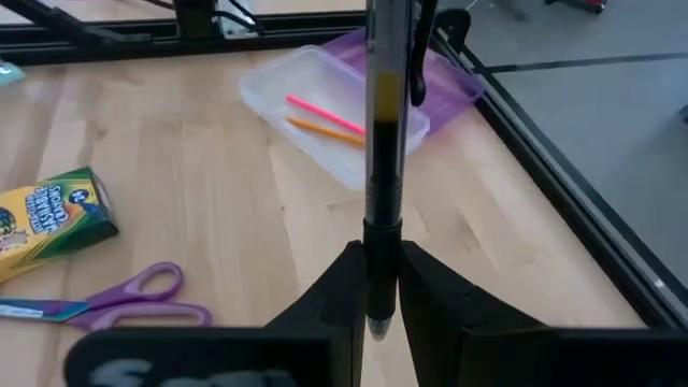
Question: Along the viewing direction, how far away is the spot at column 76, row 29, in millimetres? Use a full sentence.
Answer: The estimated depth of the spot at column 76, row 29 from the camera is 440mm.

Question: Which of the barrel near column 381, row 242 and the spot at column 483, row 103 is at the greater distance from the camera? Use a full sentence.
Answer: Measured from the camera, the farther of the barrel near column 381, row 242 and the spot at column 483, row 103 is the spot at column 483, row 103.

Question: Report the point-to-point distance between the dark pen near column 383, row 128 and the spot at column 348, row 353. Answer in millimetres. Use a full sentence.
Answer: The dark pen near column 383, row 128 and the spot at column 348, row 353 are 51mm apart.

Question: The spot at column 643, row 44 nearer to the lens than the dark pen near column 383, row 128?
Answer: nope

